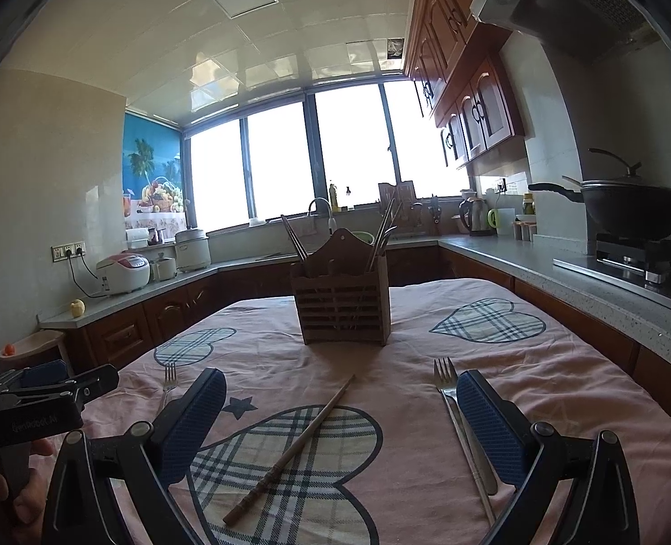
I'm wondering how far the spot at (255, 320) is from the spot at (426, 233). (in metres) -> The segment joining the spot at (426, 233) and the spot at (255, 320) has a length of 1.48 metres.
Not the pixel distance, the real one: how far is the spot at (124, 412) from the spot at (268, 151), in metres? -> The direct distance between the spot at (124, 412) and the spot at (268, 151) works out to 2.22 metres.
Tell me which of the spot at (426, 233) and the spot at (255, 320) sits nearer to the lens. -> Of the two, the spot at (426, 233) and the spot at (255, 320), the one nearest the camera is the spot at (255, 320).
